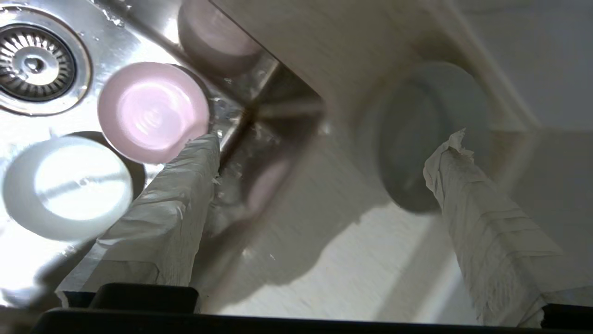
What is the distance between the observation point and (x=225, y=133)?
45.2cm

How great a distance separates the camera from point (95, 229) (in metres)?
0.390

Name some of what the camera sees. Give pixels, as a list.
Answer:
- pink bowl (153, 112)
- counter (371, 260)
- pale blue bowl (421, 139)
